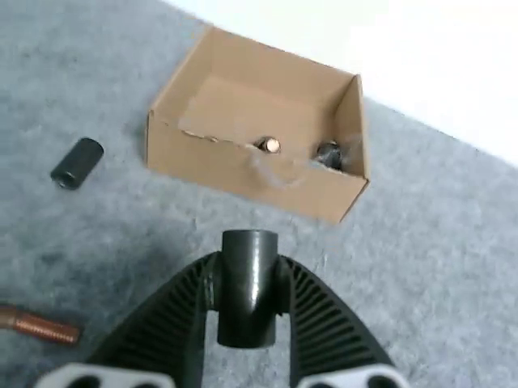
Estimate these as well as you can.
**Question:** Width of the loose sleeve at x=76, y=164 please.
**Answer:** 0.018 m.

**Question:** How long is the loose sleeve at x=76, y=164?
[A] 0.038 m
[B] 0.017 m
**Answer:** A

**Question:** Who's farther from the camera here, the loose bolt at x=36, y=326 or the loose sleeve at x=76, y=164?
[A] the loose bolt
[B] the loose sleeve
**Answer:** B

